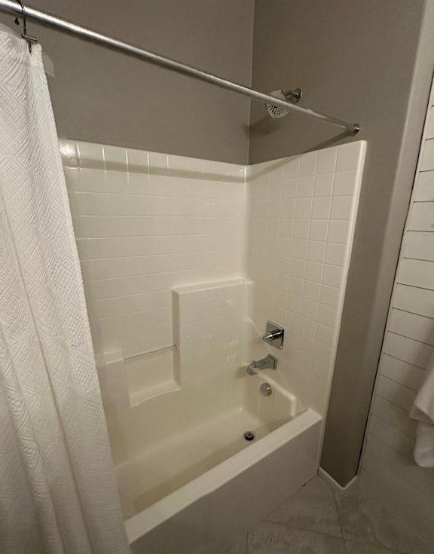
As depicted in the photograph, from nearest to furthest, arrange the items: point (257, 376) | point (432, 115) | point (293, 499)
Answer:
point (432, 115) → point (293, 499) → point (257, 376)

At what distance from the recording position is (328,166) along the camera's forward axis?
1.08 meters

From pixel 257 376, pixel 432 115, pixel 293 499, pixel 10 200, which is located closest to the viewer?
pixel 10 200

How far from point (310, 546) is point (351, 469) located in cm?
38

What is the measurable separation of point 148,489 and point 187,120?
1.85 m

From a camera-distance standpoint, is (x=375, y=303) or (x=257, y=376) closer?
(x=375, y=303)

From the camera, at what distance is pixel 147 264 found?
1.30m

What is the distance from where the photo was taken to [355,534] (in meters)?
1.06

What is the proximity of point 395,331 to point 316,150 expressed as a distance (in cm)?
85

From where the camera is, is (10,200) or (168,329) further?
(168,329)

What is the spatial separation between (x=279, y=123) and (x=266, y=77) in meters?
0.28

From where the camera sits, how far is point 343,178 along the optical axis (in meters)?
1.03

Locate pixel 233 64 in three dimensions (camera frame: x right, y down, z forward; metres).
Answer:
(0.09, -1.12, 1.39)

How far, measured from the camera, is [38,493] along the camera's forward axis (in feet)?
1.79

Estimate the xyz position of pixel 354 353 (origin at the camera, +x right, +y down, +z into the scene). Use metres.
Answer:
(0.60, 0.33, 1.07)

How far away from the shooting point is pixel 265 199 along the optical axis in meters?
1.40

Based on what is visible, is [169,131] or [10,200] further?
[169,131]

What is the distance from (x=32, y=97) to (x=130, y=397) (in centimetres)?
132

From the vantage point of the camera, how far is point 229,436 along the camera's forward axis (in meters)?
1.51

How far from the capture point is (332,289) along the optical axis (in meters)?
1.11

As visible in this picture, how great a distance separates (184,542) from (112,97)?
1.76 meters

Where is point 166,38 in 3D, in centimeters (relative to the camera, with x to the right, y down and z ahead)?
(-22, -107, 119)

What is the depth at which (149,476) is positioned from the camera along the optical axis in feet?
4.17
